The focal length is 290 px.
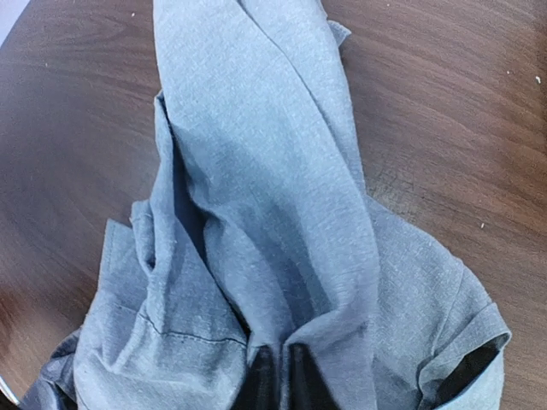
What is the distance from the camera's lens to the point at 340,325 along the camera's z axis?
0.108 m

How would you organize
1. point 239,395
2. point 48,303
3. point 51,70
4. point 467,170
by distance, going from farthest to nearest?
point 51,70, point 48,303, point 467,170, point 239,395

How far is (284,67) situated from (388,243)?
0.331 ft

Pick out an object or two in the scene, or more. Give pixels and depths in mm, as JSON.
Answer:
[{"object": "grey shirt", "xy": [273, 214], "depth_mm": 134}]

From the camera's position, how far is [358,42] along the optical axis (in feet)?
0.588

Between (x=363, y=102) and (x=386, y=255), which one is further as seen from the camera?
(x=363, y=102)

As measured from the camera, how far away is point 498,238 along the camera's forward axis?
144mm

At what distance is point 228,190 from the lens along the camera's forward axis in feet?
0.468

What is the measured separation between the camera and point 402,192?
161mm

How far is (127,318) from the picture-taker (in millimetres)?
118

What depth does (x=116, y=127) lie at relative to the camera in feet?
0.688

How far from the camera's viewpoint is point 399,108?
168mm

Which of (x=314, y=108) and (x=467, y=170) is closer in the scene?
(x=314, y=108)

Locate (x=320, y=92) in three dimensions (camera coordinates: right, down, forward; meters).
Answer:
(0.020, -0.050, 0.125)

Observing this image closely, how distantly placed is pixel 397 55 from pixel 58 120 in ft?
1.035

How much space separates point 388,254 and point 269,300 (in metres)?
0.061

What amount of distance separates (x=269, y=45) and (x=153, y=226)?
0.107 metres

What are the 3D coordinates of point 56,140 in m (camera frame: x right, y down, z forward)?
(-0.221, -0.063, 0.227)
